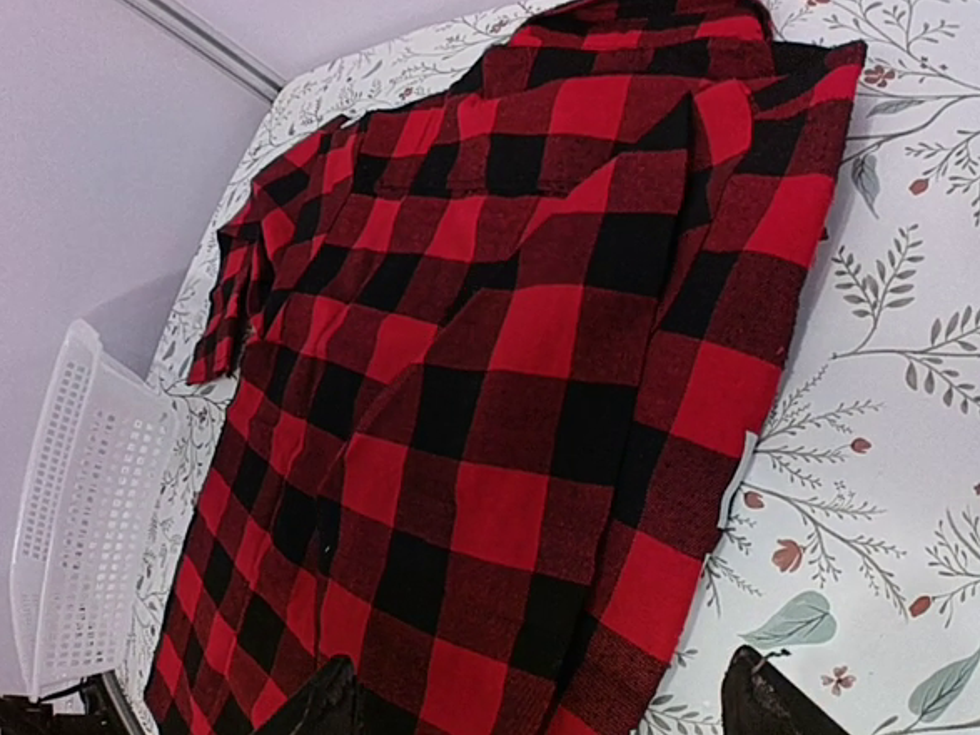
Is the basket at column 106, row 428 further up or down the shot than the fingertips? up
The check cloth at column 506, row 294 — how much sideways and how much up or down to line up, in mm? left 13mm, then up 17mm
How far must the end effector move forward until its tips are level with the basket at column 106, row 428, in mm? roughly 264mm
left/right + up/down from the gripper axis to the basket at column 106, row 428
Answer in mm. left 349mm, then down 99mm
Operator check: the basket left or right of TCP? left
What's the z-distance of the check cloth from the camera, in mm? roughly 261mm
